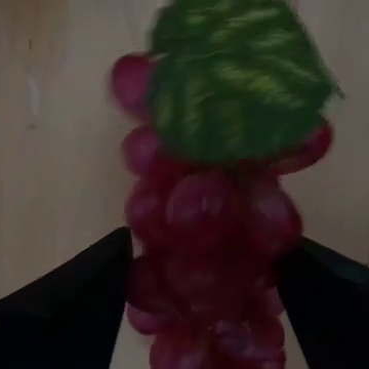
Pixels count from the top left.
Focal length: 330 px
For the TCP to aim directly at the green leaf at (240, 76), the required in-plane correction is 0.5 cm right and 5.3 cm up.
